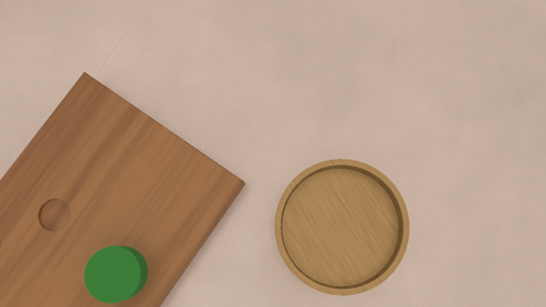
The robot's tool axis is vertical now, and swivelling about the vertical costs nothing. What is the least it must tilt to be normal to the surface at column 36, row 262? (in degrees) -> 0
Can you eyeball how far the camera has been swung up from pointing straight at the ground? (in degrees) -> 9
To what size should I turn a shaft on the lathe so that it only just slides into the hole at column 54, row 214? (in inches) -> 0.6
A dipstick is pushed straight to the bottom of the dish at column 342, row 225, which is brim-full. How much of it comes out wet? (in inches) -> 0.4
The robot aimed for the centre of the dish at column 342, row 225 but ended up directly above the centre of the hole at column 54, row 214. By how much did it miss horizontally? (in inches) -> 5.2
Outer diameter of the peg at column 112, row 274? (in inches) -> 1.0
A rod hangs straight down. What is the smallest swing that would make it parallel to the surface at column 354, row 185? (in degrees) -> 90
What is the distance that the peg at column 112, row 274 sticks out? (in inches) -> 0.5
